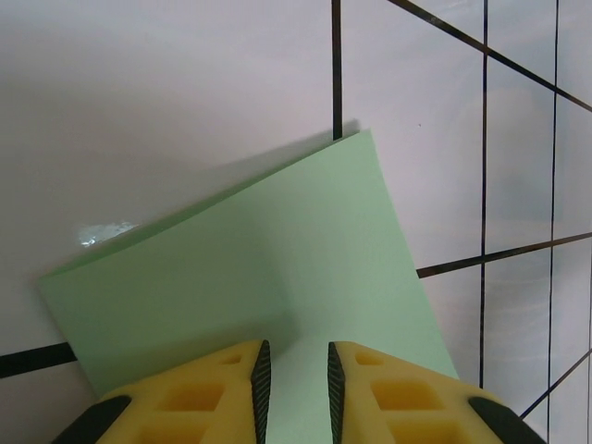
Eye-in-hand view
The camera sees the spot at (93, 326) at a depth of 7.2 cm.
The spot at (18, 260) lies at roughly 6.5 cm from the camera.
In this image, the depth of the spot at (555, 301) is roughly 24.7 cm.
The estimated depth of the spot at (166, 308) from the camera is 8.1 cm.
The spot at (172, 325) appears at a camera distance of 8.2 cm.
